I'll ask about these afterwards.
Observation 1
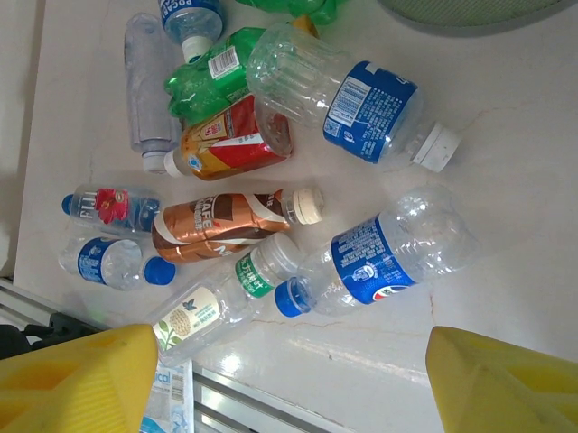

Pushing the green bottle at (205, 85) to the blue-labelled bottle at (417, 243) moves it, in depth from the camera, closer
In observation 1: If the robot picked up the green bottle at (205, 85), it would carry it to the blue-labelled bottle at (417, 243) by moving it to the right in the frame.
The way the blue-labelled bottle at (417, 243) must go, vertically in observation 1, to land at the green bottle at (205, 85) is up.
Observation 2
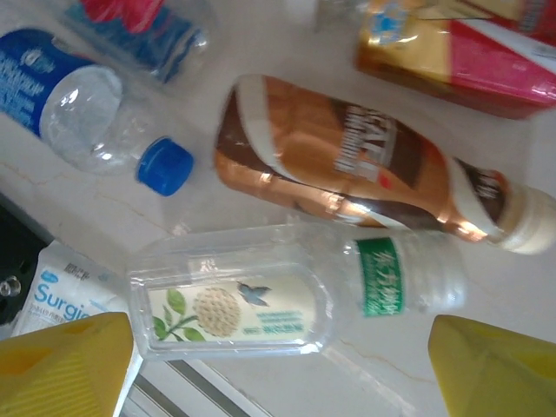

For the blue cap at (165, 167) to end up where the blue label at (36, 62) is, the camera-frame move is 63 millimeters to the left, 52 millimeters up and 12 millimeters back.
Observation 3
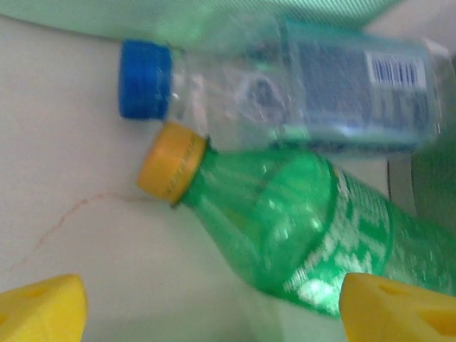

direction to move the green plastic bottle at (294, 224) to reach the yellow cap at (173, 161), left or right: left
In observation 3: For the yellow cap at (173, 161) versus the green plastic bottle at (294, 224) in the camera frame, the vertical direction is up.
